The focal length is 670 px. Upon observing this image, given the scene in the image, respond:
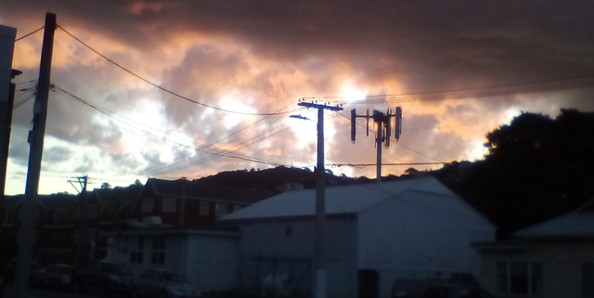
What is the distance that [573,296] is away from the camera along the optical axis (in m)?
25.1

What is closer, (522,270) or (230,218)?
(522,270)

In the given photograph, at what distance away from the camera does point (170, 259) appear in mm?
41375

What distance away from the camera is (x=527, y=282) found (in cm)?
2675

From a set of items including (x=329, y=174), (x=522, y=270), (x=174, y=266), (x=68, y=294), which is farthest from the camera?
(x=329, y=174)

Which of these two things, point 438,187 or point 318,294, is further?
point 438,187

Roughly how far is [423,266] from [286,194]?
1321 cm

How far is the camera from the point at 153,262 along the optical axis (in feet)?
142

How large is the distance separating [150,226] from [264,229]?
867cm

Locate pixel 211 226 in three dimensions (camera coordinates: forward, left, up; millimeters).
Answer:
(41875, 5398, -4902)

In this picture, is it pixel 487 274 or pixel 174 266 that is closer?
pixel 487 274

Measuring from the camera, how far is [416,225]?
3791 centimetres

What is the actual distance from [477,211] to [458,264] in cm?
416

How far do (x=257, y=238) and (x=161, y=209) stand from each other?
109 ft

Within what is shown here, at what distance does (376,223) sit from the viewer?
35.9 meters

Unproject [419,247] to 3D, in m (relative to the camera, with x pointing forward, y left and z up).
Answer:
(37.75, -6.97, -5.58)

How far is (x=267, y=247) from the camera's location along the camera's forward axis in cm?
4041

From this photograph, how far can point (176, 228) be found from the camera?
4034cm

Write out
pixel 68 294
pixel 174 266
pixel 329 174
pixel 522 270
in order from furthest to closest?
pixel 329 174 > pixel 174 266 > pixel 68 294 > pixel 522 270

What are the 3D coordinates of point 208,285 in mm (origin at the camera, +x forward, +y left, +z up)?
(40719, 5419, -8342)

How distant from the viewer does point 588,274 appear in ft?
81.4

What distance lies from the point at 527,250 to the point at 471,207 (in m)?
14.2

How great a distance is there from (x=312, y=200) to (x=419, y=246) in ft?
26.6
